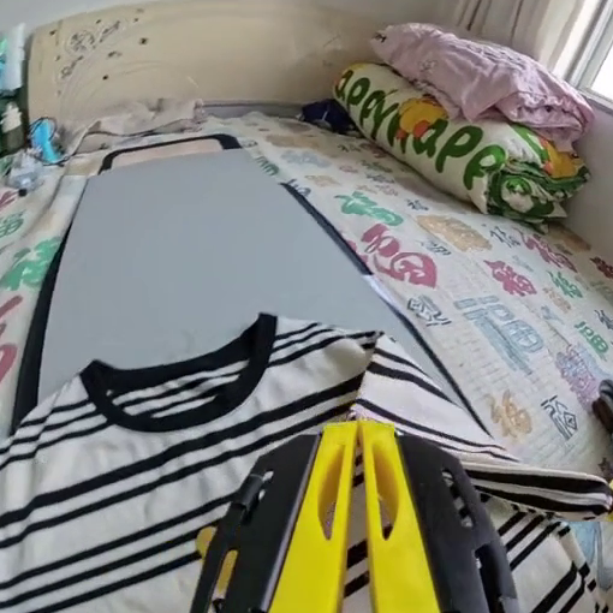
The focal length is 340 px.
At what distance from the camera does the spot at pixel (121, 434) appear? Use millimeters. 308mm.
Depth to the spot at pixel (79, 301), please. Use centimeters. 47.6cm.
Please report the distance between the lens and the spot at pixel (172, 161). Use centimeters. 99.3cm.
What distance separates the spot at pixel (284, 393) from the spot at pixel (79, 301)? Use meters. 0.366m.
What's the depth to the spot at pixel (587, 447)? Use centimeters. 36.8cm.
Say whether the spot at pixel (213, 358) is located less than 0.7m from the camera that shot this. Yes.
